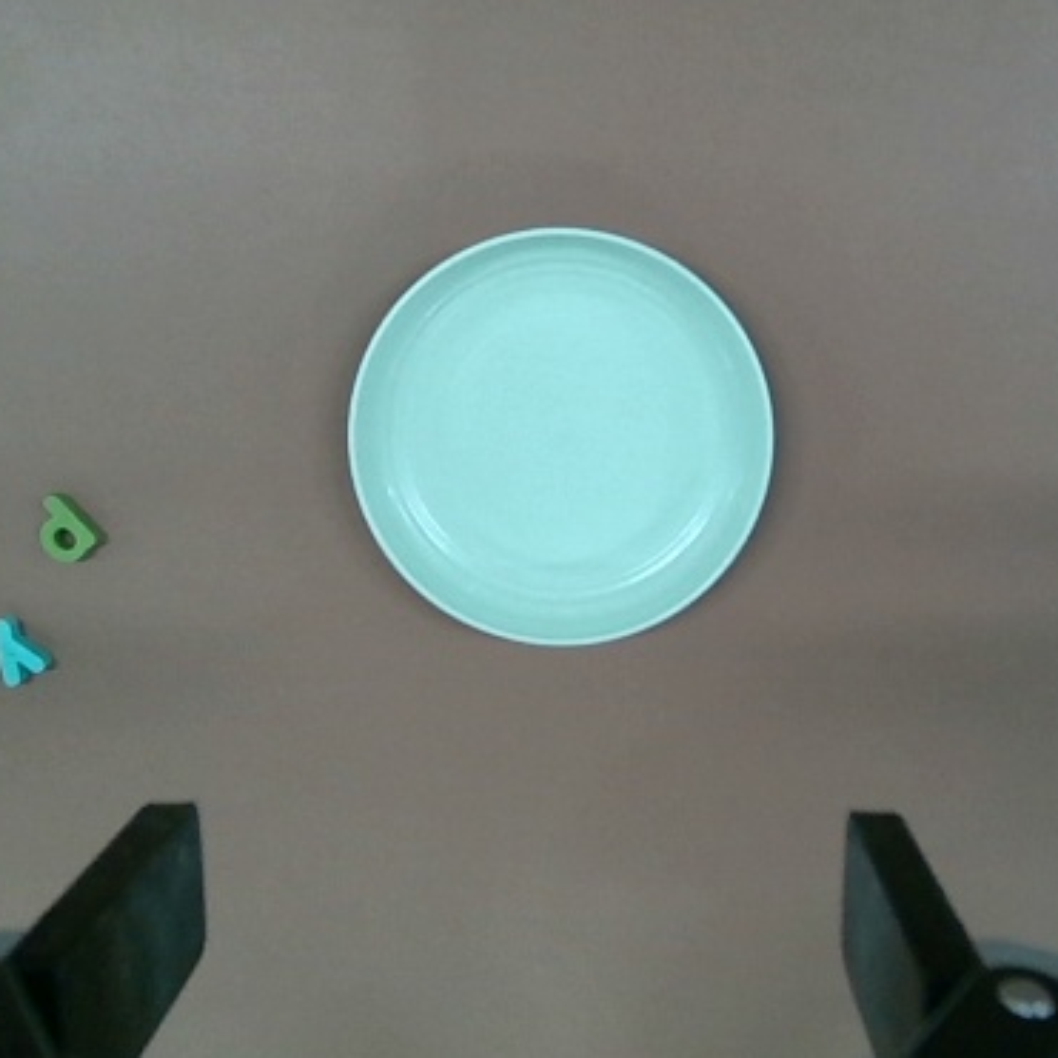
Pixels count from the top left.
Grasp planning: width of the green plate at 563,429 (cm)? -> roughly 19.7 centimetres
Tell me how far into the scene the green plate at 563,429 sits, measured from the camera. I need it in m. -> Depth: 0.532 metres.
